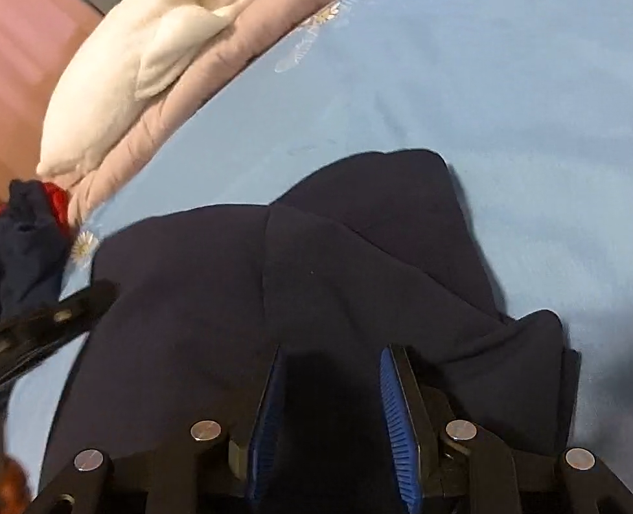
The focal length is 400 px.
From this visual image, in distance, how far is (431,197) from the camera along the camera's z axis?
148 mm

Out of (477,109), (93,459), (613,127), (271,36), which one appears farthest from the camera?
(271,36)

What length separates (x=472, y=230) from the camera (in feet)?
0.45

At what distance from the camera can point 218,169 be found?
36.0 centimetres

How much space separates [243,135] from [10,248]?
580mm

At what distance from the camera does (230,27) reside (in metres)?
0.52

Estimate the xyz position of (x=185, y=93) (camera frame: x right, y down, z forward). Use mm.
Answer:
(-206, -253, 561)

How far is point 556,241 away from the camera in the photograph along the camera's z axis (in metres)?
0.11

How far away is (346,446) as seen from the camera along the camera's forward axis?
0.361 ft

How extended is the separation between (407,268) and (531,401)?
0.06 meters

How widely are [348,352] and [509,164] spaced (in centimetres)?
9.4

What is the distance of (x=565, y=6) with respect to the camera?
16.0cm

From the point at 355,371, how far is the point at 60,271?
0.73 m

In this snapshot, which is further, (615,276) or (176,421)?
(176,421)

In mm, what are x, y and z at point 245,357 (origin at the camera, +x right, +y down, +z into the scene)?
(-25, 36, 138)

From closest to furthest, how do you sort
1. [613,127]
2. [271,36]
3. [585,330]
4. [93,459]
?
[93,459] → [585,330] → [613,127] → [271,36]

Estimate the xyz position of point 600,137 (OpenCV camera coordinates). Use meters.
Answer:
(0.104, -0.045, 0.115)

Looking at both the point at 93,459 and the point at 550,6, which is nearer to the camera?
the point at 93,459

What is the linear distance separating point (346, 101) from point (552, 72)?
145 millimetres

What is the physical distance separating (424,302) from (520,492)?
71mm

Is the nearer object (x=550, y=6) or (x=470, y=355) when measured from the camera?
(x=470, y=355)

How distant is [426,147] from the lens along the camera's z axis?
178 mm

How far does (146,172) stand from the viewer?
1.927ft
